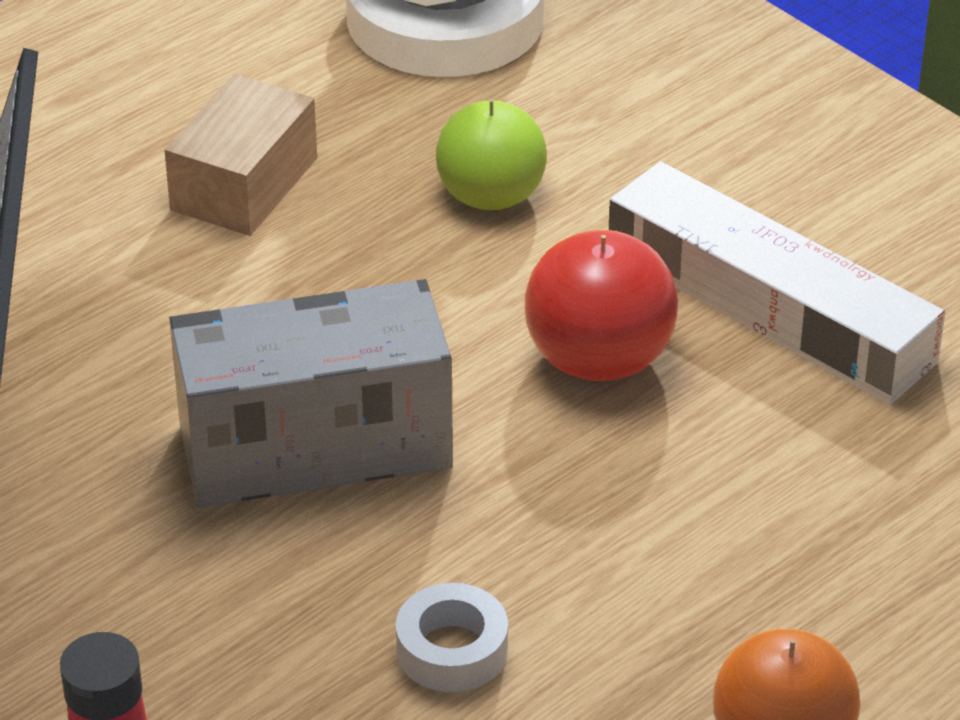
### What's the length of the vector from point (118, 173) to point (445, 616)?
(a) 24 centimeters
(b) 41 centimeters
(b) 41 centimeters

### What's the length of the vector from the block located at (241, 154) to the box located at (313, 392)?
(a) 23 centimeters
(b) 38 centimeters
(a) 23 centimeters

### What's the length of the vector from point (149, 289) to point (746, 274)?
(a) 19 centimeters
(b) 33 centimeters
(b) 33 centimeters

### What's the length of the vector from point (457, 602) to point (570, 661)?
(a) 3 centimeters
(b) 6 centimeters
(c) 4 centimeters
(b) 6 centimeters

